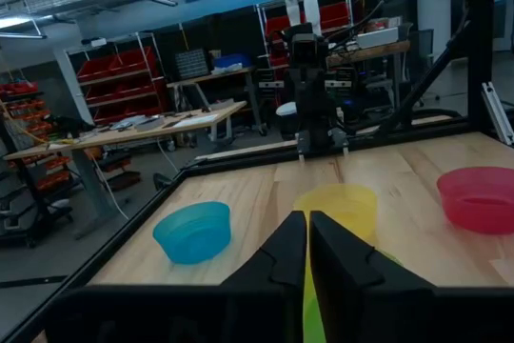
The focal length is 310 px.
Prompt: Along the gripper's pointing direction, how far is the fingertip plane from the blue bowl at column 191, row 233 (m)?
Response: 0.316 metres.

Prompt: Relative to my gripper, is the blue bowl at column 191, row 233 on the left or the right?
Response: Easy: left.

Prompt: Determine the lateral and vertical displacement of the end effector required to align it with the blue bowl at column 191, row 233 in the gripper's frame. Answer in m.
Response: The gripper should go 0.153 metres left and 0.191 metres down.

